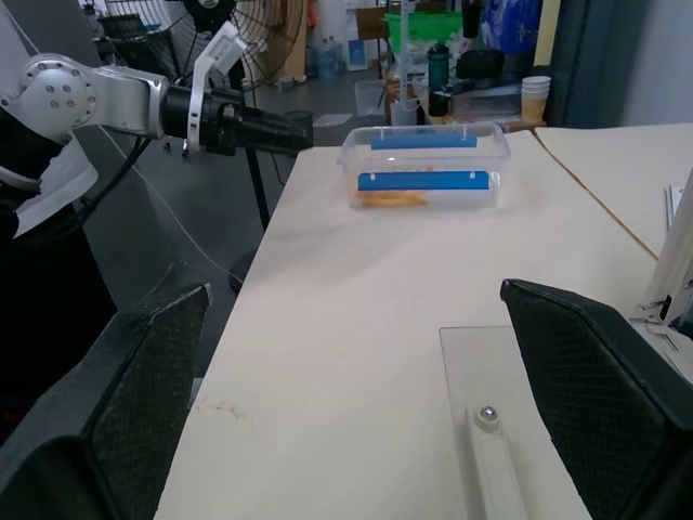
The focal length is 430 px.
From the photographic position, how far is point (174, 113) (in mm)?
378

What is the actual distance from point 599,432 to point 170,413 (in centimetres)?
7.2

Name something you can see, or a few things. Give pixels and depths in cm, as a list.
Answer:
- food container [423, 167]: 47.2 cm

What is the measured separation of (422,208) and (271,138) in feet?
0.67

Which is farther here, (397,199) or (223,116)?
(397,199)

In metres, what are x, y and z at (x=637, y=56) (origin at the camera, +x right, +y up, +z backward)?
(0.636, 0.432, -0.903)

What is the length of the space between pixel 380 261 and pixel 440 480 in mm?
228

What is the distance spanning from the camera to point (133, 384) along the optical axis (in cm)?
6.3

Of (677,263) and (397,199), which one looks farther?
(397,199)

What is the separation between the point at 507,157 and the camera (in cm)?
45.8

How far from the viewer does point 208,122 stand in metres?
0.38

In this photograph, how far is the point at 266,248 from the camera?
462mm

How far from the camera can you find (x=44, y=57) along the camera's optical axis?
32.6cm

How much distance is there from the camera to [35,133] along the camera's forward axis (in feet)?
1.09

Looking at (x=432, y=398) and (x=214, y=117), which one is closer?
(x=432, y=398)

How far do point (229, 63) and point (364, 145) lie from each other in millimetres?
252

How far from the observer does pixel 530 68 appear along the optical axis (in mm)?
1039

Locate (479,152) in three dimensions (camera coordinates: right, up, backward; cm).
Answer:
(18.8, 14.4, -57.4)
